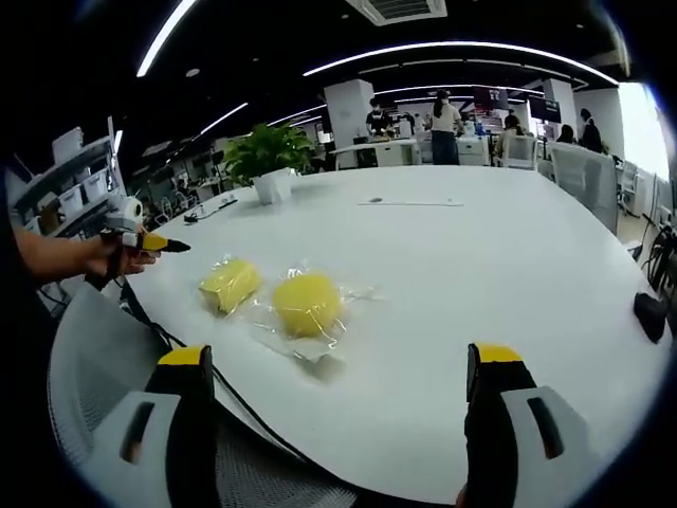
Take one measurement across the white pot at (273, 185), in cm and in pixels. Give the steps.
True size: about 13.8 cm
Edge pixels: (257, 193), (290, 182)
Apparent size = sqrt((290 - 257)^2 + (193 - 182)^2) = 35 px
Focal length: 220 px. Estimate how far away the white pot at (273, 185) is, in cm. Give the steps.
Distance = focal length * true size / apparent size = 220 * 13.8 / 35 = 86.7 cm
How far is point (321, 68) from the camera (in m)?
3.28
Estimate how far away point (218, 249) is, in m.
0.56
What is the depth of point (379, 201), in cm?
62.2
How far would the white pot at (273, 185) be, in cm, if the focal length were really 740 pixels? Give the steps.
Distance = focal length * true size / apparent size = 740 * 13.8 / 35 = 291.8 cm
